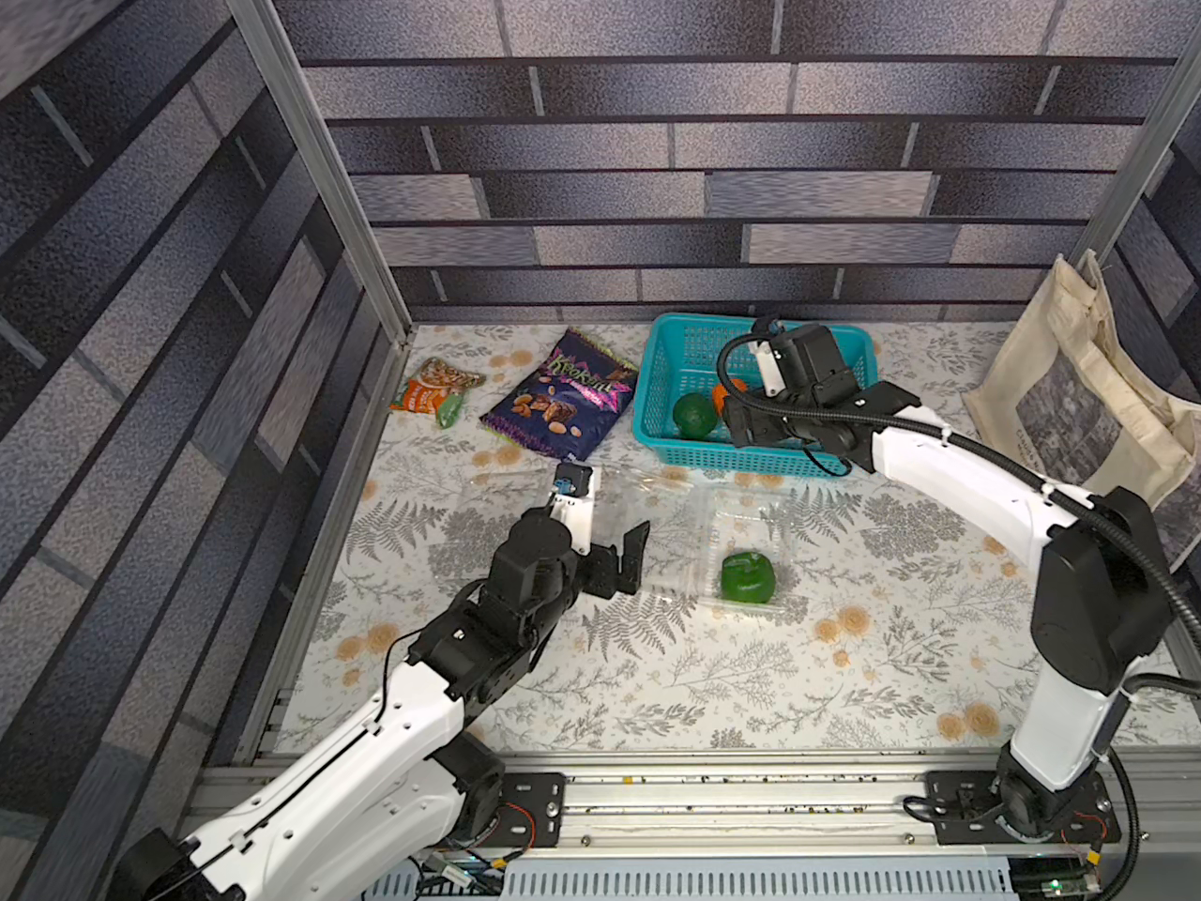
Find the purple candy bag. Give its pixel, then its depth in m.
(567, 404), 1.055 m
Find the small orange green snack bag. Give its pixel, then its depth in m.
(438, 389), 1.091 m
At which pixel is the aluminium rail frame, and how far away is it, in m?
(736, 848), 0.748 m
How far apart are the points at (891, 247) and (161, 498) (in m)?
1.062
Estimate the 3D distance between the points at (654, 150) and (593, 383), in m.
0.367
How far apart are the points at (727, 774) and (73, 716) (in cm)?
64.3
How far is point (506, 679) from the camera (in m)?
0.587
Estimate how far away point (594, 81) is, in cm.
93.6
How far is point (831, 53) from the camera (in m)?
0.915
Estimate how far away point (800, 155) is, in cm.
103.1
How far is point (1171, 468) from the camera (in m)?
0.719
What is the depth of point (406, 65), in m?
0.914
